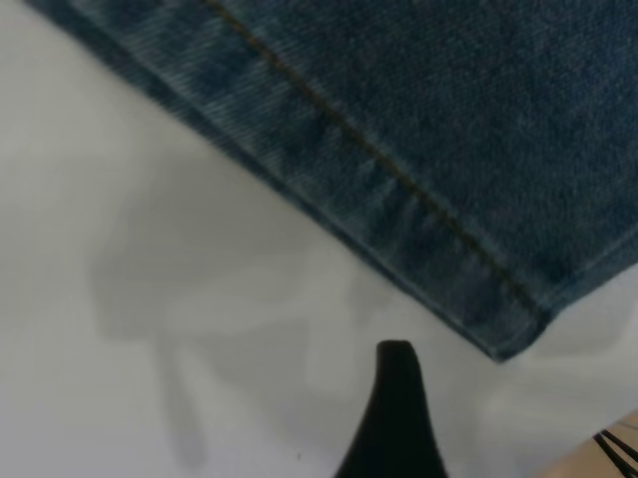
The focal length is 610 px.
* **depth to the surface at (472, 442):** 14.8 cm
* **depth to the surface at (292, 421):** 13.6 cm
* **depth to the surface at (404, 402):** 10.0 cm
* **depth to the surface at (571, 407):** 14.7 cm
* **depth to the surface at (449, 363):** 13.6 cm
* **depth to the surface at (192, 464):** 14.0 cm
